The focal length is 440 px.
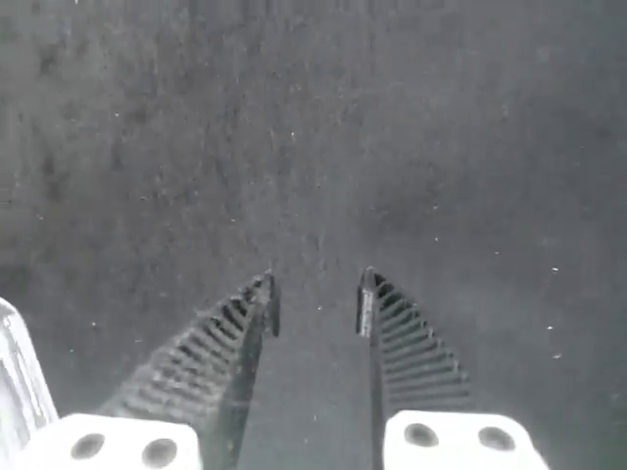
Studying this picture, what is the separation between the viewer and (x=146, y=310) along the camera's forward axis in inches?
6.77

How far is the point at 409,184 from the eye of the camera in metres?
0.165

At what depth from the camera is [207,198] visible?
6.58 inches

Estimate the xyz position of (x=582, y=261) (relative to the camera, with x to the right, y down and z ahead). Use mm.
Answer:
(97, 10, 166)

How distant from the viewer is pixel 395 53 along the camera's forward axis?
16.1 centimetres

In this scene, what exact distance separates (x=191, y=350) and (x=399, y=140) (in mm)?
106

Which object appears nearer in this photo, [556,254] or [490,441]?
[490,441]

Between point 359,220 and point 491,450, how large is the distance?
0.102 metres

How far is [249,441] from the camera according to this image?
6.93 inches

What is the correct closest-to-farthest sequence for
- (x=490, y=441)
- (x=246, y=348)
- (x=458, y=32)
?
(x=490, y=441) < (x=246, y=348) < (x=458, y=32)

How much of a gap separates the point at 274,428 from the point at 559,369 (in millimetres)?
113

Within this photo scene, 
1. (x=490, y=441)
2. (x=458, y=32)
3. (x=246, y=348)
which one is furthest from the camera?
(x=458, y=32)

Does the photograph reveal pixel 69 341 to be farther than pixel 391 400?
Yes

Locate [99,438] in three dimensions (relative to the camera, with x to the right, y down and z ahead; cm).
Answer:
(-3.8, 3.5, 7.5)

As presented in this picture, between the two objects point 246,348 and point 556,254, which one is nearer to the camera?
point 246,348

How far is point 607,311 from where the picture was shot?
16.7 cm

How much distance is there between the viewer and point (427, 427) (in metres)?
0.077

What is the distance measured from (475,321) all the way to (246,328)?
0.099 m

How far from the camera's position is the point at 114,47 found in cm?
16.3

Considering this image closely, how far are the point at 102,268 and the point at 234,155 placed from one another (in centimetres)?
6.8

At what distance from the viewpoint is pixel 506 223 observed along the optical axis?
0.165m

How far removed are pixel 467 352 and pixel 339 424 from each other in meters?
0.058

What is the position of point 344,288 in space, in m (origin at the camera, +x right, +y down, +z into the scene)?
(0.009, 0.020, 0.169)
